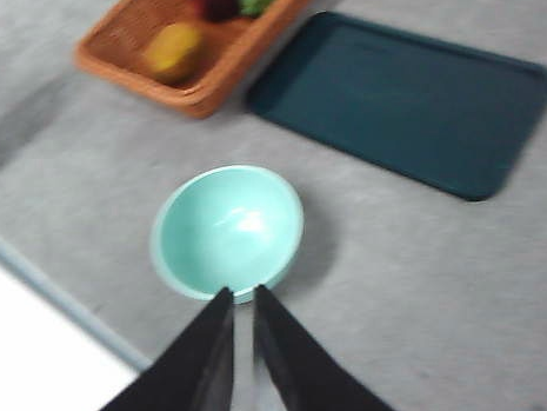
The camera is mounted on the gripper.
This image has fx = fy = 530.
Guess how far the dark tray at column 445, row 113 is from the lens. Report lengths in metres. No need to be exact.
Around 0.50 m.
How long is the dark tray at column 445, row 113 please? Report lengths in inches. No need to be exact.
Around 10 in.
